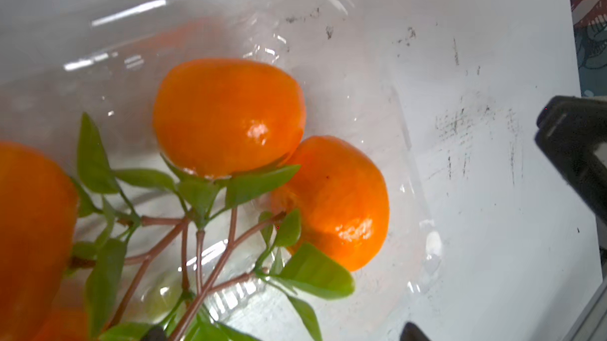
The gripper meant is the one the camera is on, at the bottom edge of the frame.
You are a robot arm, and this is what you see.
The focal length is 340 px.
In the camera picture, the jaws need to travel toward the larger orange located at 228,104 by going up.
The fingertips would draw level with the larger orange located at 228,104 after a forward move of 5.2cm.
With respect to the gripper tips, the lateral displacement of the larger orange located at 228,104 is 1.9cm to the left.
